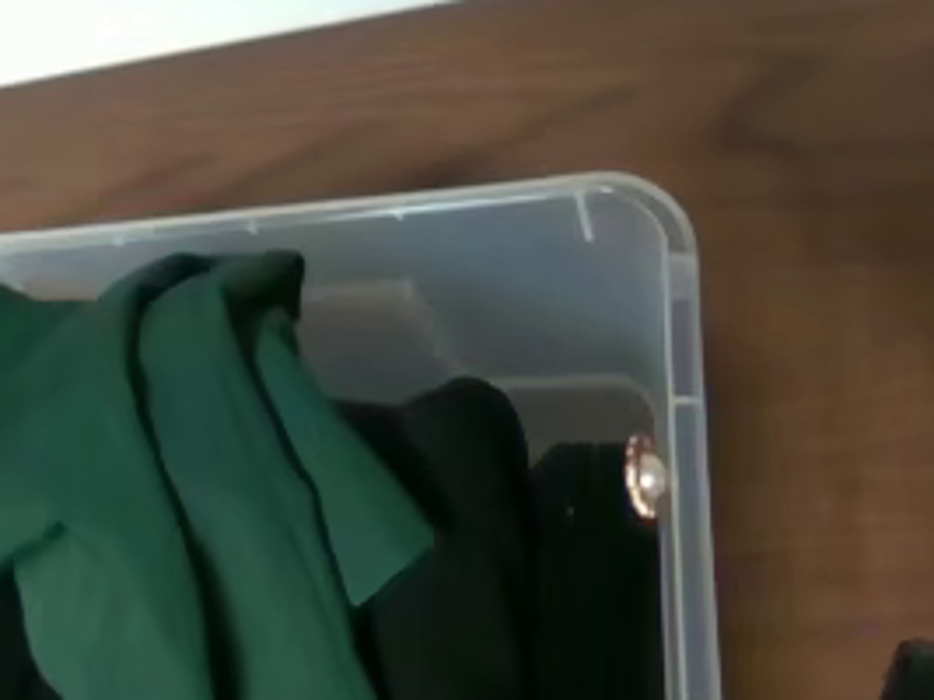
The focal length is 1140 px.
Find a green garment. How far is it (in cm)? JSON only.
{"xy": [106, 442], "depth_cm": 32.3}
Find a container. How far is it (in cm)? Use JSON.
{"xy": [512, 281], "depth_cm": 40.4}
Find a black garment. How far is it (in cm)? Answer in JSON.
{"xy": [596, 579], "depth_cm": 31.4}
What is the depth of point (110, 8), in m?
0.571
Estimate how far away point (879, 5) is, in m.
0.478
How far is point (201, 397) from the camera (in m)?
0.320
